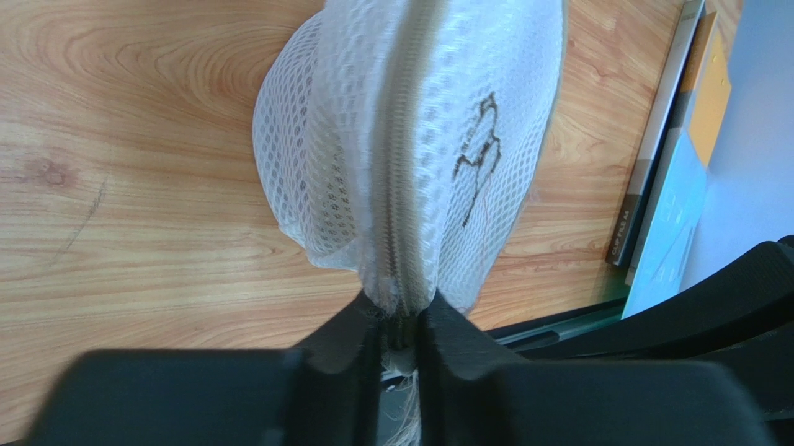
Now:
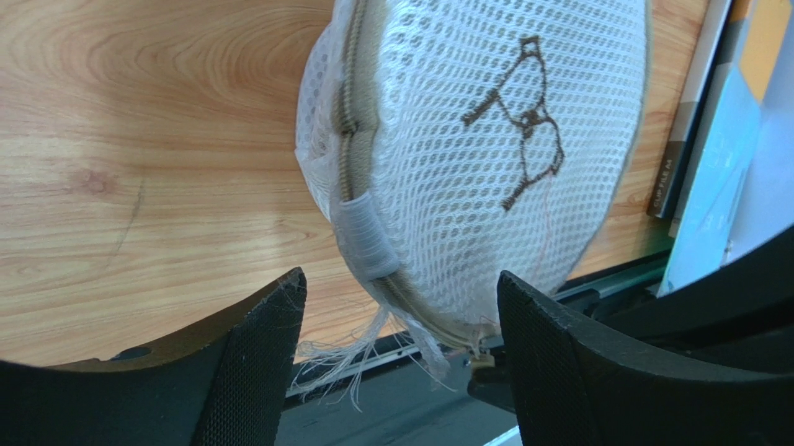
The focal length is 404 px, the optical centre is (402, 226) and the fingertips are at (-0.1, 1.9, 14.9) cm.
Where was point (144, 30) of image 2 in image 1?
[129, 29]
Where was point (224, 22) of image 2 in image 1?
[211, 32]
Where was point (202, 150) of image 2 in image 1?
[173, 154]
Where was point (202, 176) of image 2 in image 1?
[170, 179]
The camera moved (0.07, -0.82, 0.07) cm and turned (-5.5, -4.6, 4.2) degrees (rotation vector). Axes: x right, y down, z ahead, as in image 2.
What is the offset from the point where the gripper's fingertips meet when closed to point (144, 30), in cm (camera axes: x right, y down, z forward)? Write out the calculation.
In image 1: (129, 29)
Lens distortion: small
With the camera's turn undone = (129, 29) rotated by (5.5, 4.6, -4.2) degrees = (147, 10)
Shift in y = 10 - 30 = -20 px
Pixels from centre = 10 - 226 = -216 px
Depth = (focal length × move down - pixels from centre × move ahead) / shift = (404 × (-0.82) - (-216) × 0.07) / (-20) = (-331.28 - (-15.12)) / (-20) = -316.16 / (-20) = 15.8 cm
Right of the camera ≈ -10.2 cm
Down from the camera ≈ -7.8 cm
From the fingertips = (right, down, depth) - fingertips = (-10.2, -7.8, 15.8) - (-0.1, 1.9, 14.9) = (-10.1, -9.7, 0.9) cm
Between the fingers? no
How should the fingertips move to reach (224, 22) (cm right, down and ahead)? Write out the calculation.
In image 1: (211, 32)
Lens distortion: small
With the camera's turn undone = (211, 32) rotated by (5.5, 4.6, -4.2) degrees = (226, 4)
Shift in y = 4 - 22 = -18 px
Pixels from centre = 4 - 226 = -222 px
Depth = (focal length × move down - pixels from centre × move ahead) / shift = (404 × (-0.82) - (-222) × 0.07) / (-18) = (-331.28 - (-15.54)) / (-18) = -315.74 / (-18) = 17.5 cm
Right of the camera ≈ -7.9 cm
Down from the camera ≈ -8.9 cm
From the fingertips = (right, down, depth) - fingertips = (-7.9, -8.9, 17.5) - (-0.1, 1.9, 14.9) = (-7.8, -10.8, 2.6) cm
Between the fingers? no
